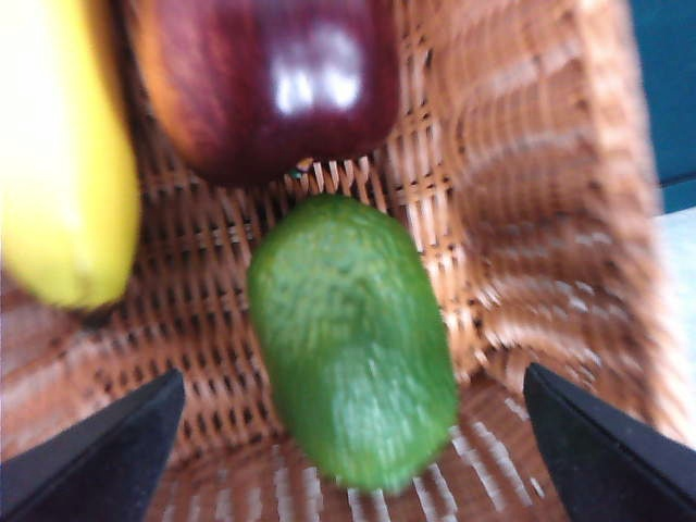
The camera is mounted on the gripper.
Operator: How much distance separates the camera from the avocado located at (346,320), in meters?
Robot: 0.119 meters
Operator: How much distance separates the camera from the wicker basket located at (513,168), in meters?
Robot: 0.145 meters
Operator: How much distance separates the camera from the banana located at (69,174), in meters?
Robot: 0.123 meters
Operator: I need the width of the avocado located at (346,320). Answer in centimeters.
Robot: 4.8 centimeters
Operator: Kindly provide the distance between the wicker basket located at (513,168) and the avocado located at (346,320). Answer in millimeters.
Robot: 69 millimeters
